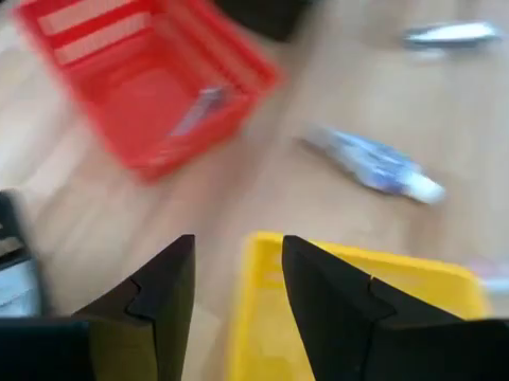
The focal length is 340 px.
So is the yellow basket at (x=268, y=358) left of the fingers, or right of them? Right
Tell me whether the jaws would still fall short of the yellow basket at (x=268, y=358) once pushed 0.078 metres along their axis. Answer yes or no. No
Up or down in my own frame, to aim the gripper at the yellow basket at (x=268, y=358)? Down
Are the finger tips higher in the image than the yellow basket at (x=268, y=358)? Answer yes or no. Yes
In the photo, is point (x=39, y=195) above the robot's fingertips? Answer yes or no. Yes
